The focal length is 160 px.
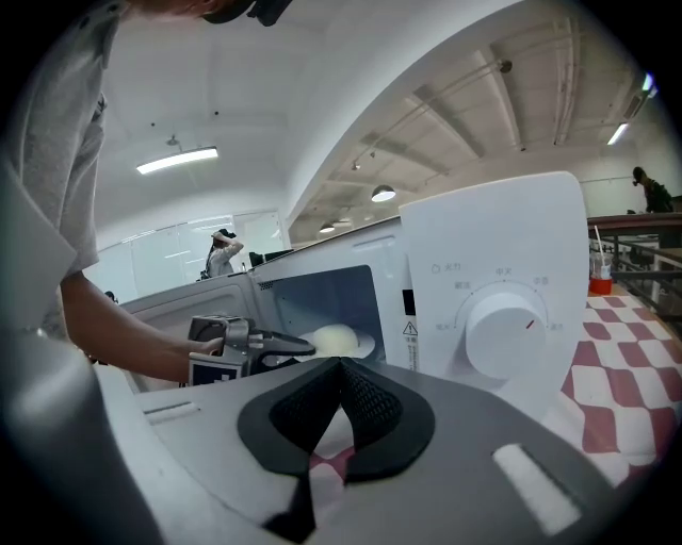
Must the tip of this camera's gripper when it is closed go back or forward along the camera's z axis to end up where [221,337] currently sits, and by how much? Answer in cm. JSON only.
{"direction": "forward", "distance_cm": 7.1}

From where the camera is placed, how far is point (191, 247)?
239.2cm

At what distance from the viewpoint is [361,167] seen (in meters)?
3.654

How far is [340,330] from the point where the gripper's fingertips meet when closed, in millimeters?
179

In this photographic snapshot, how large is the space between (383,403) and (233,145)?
12.989 feet

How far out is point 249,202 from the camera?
2.898 metres

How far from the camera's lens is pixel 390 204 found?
17.798ft

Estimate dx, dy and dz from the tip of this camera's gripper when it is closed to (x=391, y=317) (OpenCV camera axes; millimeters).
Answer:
(51, -16, 29)

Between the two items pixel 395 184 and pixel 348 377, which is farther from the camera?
pixel 395 184

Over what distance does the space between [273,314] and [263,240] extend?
10.604ft

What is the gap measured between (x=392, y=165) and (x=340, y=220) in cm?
251.3

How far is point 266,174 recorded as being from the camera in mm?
2979

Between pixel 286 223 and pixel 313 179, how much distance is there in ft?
5.118

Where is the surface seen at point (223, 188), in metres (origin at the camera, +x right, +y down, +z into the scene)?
(-2.374, -1.757, 2.598)

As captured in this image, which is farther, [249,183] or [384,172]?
[384,172]

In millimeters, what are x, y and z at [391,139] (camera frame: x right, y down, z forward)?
(1142, -3069, 2915)

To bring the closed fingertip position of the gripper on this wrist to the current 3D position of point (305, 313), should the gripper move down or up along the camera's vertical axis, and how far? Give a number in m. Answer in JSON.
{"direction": "down", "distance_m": 0.054}

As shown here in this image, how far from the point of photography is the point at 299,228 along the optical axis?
4.755m

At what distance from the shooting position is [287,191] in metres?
3.025

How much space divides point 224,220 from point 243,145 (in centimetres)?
154.8

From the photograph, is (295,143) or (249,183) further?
(249,183)

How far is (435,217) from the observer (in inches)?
2.91

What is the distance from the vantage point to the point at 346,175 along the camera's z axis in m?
3.863

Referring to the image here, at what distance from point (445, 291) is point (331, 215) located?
5719 mm

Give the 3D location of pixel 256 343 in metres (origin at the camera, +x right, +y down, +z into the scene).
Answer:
(-0.119, 0.095, 0.202)

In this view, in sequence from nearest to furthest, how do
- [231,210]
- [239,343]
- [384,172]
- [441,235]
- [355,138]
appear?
[441,235] < [239,343] < [355,138] < [231,210] < [384,172]

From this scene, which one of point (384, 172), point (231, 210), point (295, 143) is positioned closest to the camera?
point (295, 143)
